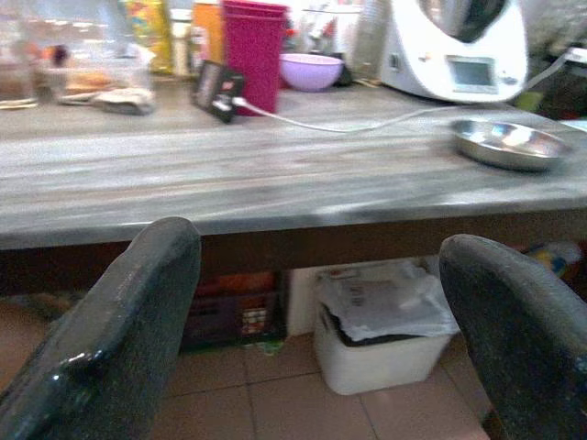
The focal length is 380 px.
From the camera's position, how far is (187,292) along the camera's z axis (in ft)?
0.298

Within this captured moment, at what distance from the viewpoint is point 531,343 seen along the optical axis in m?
0.065

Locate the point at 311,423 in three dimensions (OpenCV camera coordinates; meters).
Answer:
(0.038, 0.500, 0.895)

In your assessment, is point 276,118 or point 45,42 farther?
point 45,42

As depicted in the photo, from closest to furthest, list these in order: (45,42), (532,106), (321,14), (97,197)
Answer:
(97,197)
(45,42)
(321,14)
(532,106)

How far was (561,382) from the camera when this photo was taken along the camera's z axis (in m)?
0.059

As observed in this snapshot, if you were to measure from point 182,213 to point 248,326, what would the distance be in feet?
2.629

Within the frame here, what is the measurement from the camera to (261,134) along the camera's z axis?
1.694ft

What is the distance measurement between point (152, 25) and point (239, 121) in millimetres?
370

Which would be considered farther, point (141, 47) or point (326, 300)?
point (326, 300)

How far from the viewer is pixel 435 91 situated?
0.751 m

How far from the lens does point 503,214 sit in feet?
1.311

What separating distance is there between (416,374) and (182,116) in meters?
0.855

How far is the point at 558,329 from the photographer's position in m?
0.060

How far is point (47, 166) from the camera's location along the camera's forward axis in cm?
38.3

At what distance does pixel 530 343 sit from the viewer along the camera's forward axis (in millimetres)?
65

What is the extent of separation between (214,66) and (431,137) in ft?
1.156

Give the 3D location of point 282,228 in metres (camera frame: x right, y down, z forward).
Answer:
(-0.011, 0.010, 0.334)

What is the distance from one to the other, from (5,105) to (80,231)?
381 mm

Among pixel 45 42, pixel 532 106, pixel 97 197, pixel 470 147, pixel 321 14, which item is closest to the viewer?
pixel 97 197

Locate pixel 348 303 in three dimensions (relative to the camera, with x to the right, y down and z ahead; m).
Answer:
(0.128, 0.207, 0.887)

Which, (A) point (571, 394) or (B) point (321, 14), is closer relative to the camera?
(A) point (571, 394)
